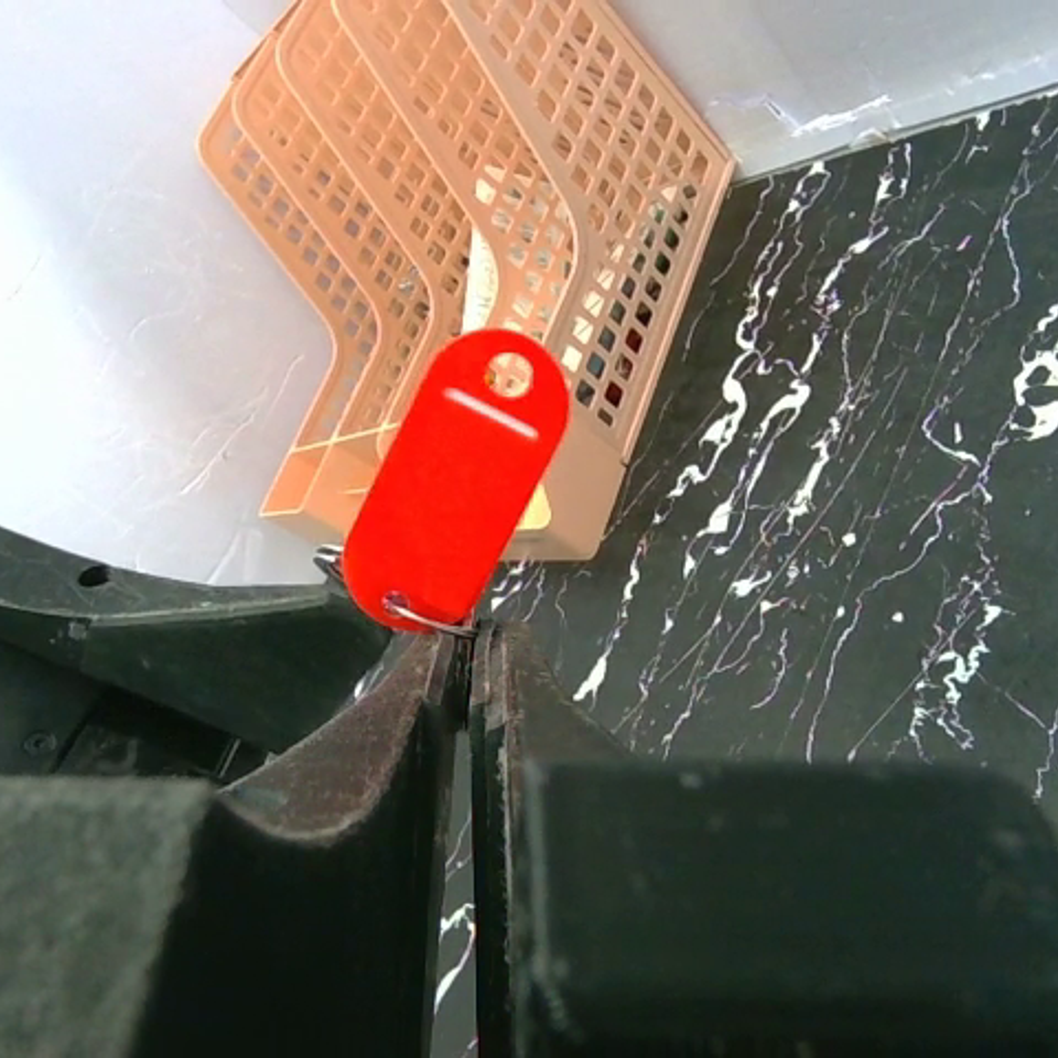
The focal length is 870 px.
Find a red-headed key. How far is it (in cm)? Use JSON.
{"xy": [483, 424], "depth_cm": 14.3}
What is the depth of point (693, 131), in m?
0.59
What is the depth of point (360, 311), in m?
0.78
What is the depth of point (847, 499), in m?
0.41
